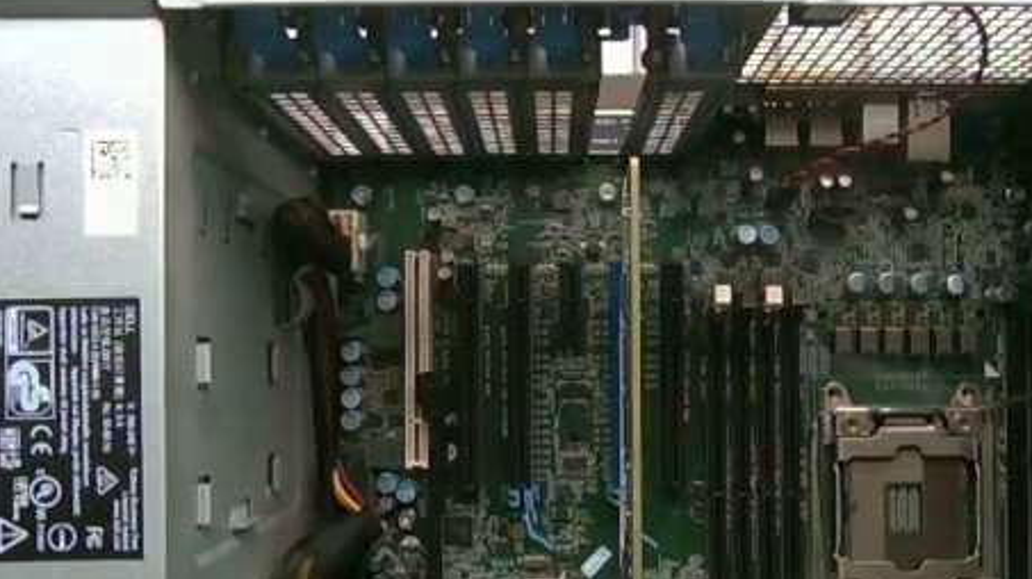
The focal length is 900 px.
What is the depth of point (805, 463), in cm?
36.7
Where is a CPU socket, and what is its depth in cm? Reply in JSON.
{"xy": [903, 473], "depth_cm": 36.6}
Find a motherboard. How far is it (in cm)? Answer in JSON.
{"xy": [780, 427], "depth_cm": 36.6}
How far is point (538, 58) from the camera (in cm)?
25.8
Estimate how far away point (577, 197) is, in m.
0.369
